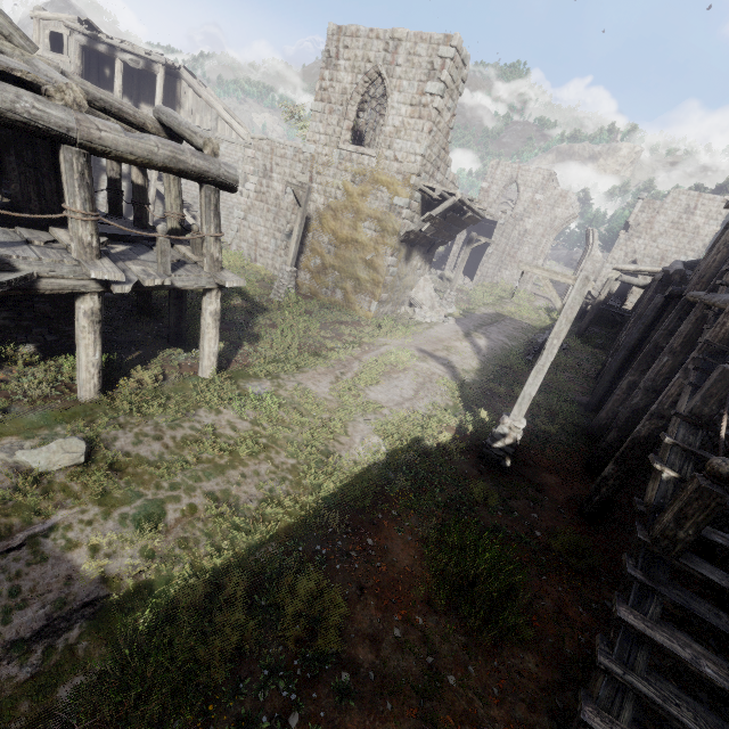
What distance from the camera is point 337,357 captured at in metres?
12.3

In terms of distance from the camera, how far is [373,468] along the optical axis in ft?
24.9

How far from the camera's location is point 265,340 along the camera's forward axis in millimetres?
12391

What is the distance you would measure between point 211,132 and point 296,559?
28.2 m

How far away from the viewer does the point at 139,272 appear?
23.6 feet

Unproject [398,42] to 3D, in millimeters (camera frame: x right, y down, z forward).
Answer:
(1340, -12828, 14531)

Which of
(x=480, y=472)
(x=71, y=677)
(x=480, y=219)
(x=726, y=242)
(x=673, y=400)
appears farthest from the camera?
(x=480, y=219)

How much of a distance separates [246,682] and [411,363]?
34.2 feet

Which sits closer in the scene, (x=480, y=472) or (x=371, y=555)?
(x=371, y=555)

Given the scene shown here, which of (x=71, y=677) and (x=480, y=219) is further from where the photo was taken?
(x=480, y=219)

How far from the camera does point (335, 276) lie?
1792 cm

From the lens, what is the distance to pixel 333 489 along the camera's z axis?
6762 mm

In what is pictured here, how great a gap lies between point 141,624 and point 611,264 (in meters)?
38.8

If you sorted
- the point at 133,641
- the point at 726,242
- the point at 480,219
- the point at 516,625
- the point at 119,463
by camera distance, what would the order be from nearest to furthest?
the point at 133,641
the point at 516,625
the point at 119,463
the point at 726,242
the point at 480,219

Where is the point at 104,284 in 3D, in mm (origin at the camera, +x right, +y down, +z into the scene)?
(-4812, -1485, 6738)

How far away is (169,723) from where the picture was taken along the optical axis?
3.29m

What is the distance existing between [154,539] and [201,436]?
2.36 m

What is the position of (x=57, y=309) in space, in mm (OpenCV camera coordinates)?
(-6941, -1249, 8242)

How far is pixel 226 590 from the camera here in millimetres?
4484

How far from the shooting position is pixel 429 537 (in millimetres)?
6176

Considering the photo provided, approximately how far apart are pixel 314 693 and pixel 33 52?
11.2 meters

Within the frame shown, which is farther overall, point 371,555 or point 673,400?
point 673,400

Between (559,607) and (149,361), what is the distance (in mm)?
10233
